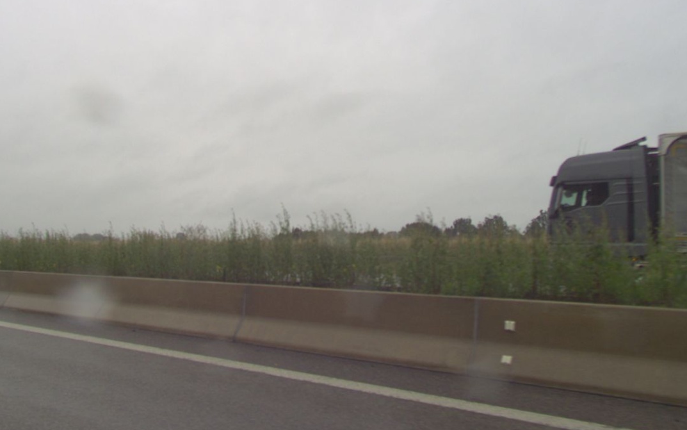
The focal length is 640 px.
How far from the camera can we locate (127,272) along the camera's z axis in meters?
11.8

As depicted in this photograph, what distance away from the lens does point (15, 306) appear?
41.5 feet

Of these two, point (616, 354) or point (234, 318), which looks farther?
point (234, 318)

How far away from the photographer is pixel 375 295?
892 centimetres

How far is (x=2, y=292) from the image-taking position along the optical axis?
1325cm

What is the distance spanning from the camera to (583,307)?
6.53m

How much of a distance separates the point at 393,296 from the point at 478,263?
4.66 feet

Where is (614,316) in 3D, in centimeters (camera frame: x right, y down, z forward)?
(255, 94, 634)

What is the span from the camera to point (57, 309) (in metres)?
11.7

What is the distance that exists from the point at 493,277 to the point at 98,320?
689 cm

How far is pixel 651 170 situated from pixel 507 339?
1181 centimetres

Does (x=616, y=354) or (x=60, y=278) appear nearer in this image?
(x=616, y=354)

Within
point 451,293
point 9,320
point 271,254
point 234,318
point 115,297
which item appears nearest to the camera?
point 451,293

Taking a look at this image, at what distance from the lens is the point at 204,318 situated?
9439 mm

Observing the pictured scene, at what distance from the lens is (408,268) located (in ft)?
28.7

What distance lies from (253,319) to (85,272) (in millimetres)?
5393

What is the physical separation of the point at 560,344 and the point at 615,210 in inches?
461

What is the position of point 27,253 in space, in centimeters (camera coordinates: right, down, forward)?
(-740, 86, 1426)

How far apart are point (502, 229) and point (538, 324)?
1.49m

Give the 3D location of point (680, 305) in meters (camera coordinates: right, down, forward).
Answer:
(3.37, 0.90, 6.84)

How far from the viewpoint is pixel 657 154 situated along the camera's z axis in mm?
16811

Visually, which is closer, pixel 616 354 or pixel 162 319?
pixel 616 354

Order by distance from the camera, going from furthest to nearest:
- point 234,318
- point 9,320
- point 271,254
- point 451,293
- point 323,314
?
point 9,320 > point 271,254 > point 234,318 > point 323,314 > point 451,293
